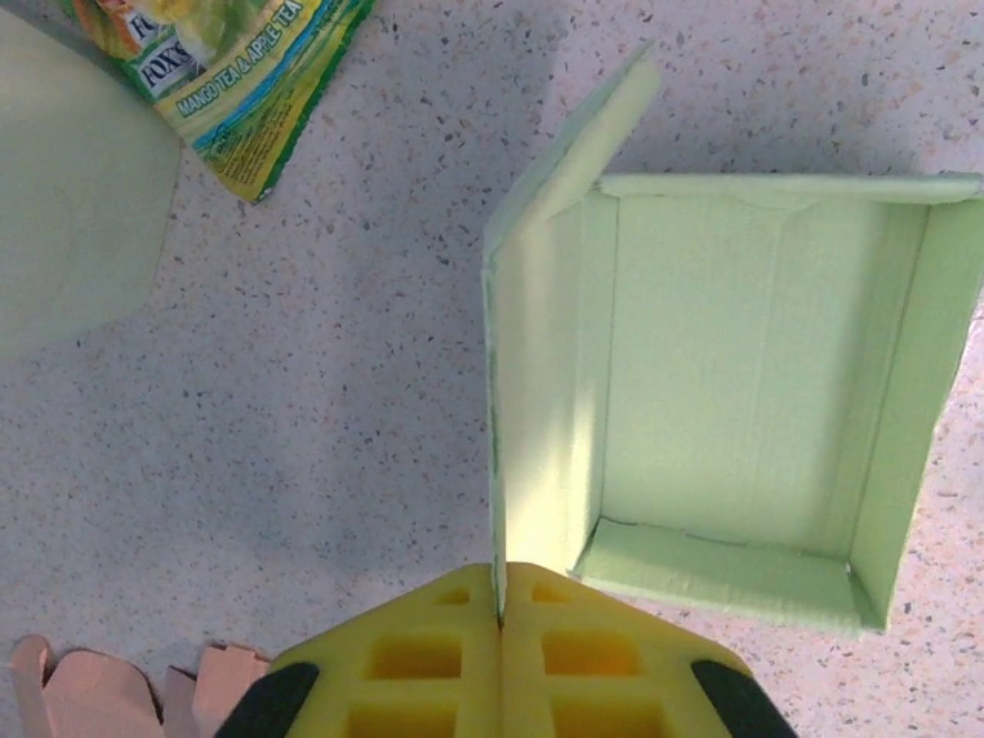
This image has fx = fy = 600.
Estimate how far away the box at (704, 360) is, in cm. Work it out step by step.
Real size ~ 15.0 cm
Edges: (640, 594), (756, 176)
Size in the image = sqrt((756 - 640)**2 + (594 - 176)**2) = 434 px
Distance from the camera = focal length * real size / size in the image = 600 * 15.0 / 434 = 20.7 cm
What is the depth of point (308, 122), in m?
0.244
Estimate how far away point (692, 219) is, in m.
0.205
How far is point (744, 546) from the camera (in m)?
0.235
